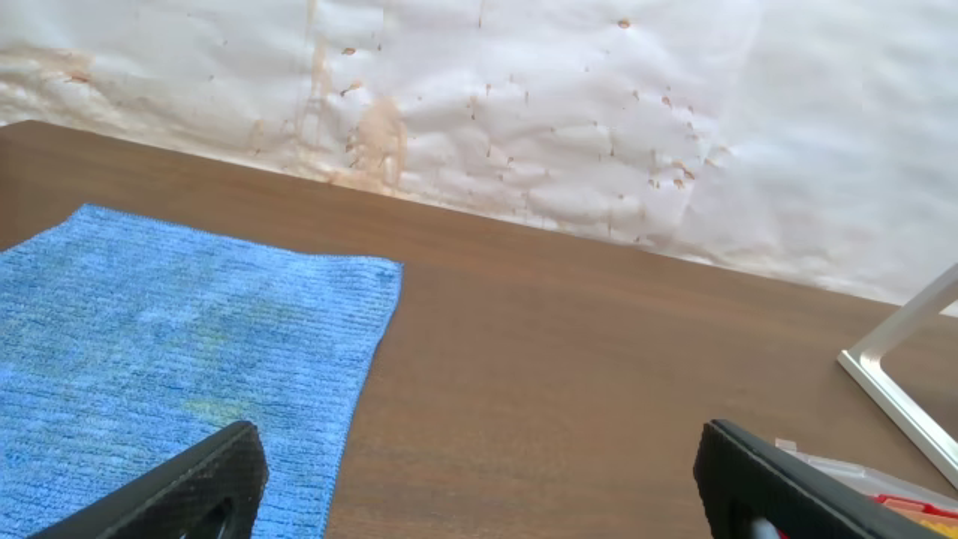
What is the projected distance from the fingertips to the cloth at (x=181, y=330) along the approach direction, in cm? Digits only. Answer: 20
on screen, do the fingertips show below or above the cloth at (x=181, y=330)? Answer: below
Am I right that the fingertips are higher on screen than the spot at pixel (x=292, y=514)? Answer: yes
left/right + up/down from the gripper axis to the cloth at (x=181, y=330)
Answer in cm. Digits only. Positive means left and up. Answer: (21, -11)
